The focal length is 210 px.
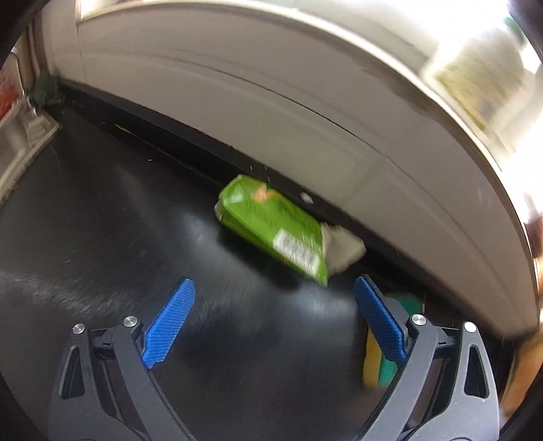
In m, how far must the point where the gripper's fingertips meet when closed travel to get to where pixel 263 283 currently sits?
0.057

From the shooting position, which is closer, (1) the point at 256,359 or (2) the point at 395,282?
(1) the point at 256,359

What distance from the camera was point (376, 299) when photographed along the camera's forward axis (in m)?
0.086

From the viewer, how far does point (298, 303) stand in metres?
0.183

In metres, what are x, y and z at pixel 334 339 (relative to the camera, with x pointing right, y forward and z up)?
(0.062, 0.175, -0.117)

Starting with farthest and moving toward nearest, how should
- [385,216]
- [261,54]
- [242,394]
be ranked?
[385,216] → [242,394] → [261,54]

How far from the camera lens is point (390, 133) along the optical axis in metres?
0.116

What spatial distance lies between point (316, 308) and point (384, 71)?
7.91 inches

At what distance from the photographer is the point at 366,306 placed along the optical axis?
0.095 metres

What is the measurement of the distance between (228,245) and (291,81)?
0.148 meters

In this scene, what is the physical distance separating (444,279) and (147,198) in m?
0.370

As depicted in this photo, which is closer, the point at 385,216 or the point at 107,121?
the point at 385,216

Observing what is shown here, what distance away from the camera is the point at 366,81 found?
0.097 meters

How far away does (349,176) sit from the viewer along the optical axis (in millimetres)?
164

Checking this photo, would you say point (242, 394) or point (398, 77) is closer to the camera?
point (398, 77)

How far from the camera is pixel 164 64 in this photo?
133 mm

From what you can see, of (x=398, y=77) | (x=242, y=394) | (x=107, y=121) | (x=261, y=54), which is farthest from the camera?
(x=107, y=121)

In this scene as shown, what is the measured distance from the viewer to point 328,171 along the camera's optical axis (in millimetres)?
170

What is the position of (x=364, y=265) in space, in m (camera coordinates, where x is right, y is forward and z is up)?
(0.108, 0.220, -0.051)

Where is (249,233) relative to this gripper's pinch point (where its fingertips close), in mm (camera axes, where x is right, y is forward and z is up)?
(-18, 38, 25)

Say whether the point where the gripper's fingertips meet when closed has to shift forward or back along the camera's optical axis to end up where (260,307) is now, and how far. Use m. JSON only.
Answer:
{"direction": "forward", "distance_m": 0.042}

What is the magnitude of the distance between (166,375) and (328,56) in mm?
262

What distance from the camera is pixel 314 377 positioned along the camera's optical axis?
0.153 m

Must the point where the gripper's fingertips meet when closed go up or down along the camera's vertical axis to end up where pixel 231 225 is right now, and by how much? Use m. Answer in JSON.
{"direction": "up", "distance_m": 0.031}

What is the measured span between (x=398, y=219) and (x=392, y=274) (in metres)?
0.079

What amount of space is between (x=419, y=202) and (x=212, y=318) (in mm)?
201

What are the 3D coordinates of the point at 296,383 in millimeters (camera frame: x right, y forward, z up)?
(23, 147, -148)
